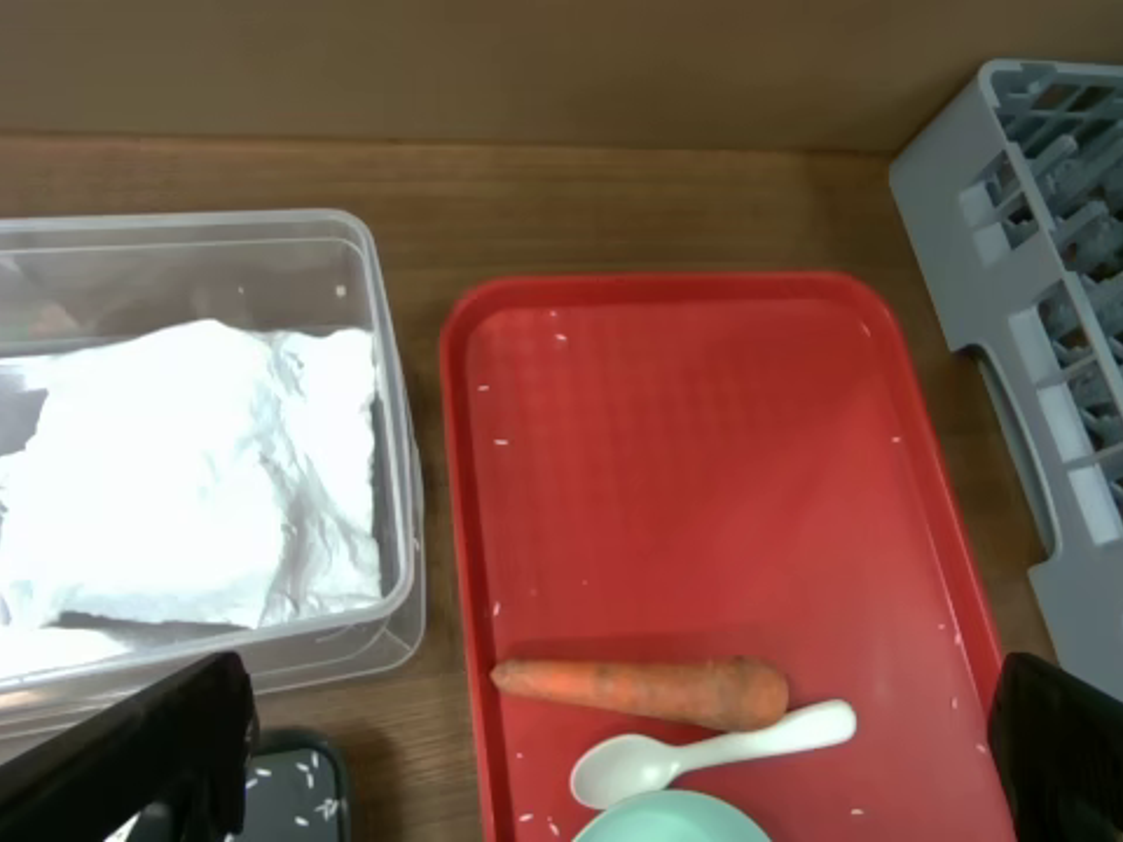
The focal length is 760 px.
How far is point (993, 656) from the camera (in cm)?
43.5
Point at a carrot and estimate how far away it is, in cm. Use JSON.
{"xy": [717, 693], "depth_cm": 37.0}
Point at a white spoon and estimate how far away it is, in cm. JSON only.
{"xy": [630, 768], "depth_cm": 37.0}
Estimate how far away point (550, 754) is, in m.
0.374
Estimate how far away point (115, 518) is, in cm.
32.2
